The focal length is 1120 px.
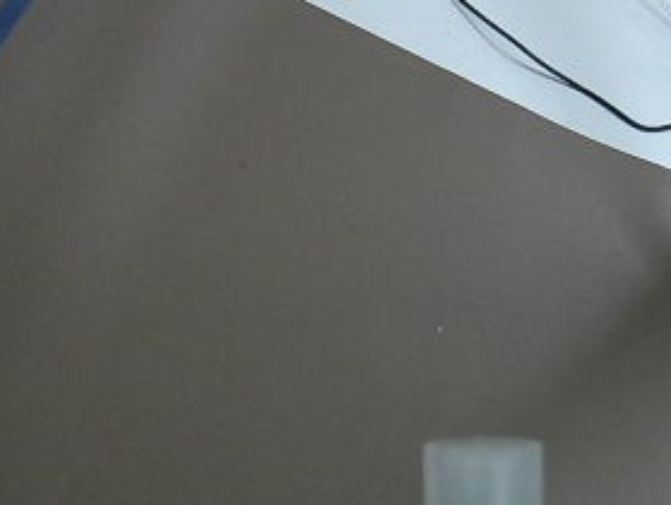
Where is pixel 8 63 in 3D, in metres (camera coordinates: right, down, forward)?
(-0.139, -0.081, 0.489)

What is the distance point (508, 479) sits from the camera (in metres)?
0.182

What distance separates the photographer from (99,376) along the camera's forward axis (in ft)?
1.393

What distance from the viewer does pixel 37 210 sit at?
0.455m

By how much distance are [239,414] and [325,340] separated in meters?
0.052

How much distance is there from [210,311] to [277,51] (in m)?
0.152

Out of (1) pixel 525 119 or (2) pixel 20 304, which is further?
(1) pixel 525 119

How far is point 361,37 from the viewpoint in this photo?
1.871ft

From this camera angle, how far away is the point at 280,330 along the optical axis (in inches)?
18.17

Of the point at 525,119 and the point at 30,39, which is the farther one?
the point at 525,119

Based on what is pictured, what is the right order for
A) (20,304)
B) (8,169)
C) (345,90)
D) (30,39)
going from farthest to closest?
(345,90), (30,39), (8,169), (20,304)

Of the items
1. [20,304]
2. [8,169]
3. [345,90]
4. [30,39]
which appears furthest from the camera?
[345,90]

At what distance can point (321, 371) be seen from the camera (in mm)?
457

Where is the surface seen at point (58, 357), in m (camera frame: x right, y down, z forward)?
(-0.103, 0.039, 0.424)

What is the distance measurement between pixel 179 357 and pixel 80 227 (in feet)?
0.223

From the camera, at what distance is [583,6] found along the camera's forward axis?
826 mm

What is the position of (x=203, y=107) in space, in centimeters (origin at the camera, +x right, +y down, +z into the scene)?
(-6.0, -6.6, 51.2)

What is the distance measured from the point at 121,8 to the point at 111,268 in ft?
0.463

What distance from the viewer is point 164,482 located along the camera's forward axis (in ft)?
1.348

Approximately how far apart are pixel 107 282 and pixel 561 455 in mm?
203

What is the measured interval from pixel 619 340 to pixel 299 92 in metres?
0.192

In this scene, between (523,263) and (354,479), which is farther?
(523,263)

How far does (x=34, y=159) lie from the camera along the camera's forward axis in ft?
1.534
